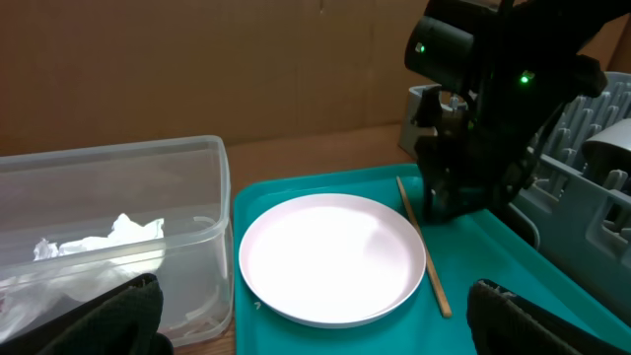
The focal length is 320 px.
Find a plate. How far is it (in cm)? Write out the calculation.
Position in the image: (331, 250)
Edges: (239, 261), (425, 261)
Size in the image = 425 - 239 = 186 px
Physical size ~ 18.1 cm
Depth = focal length * physical size / size in the image = 320 * 18.1 / 186 = 31.1 cm
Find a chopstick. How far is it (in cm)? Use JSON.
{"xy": [446, 310], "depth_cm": 27.9}
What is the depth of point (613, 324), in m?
0.26
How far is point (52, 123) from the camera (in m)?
0.51
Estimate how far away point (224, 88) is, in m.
0.55
